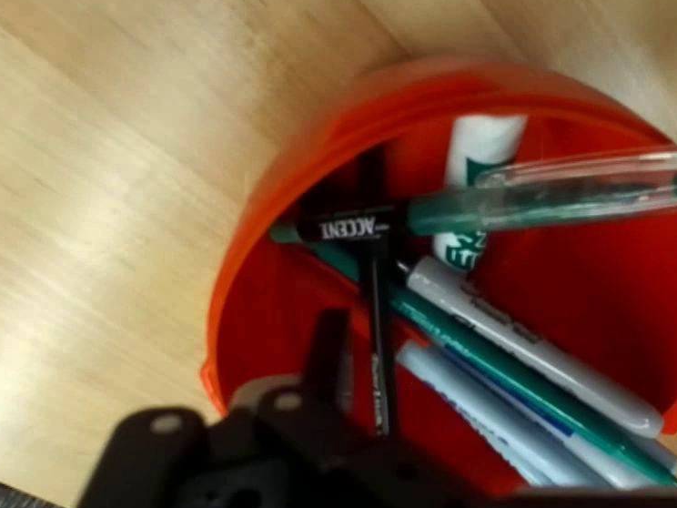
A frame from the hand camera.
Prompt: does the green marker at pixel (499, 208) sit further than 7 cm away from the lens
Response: yep

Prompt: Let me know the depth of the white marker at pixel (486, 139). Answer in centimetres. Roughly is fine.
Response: 16 cm

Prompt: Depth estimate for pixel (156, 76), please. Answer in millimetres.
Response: 211 mm

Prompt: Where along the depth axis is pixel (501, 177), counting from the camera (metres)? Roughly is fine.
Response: 0.16 m

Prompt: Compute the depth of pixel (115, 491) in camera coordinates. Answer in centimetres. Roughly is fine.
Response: 9 cm

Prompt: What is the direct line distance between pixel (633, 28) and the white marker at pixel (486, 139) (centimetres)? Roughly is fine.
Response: 9 cm

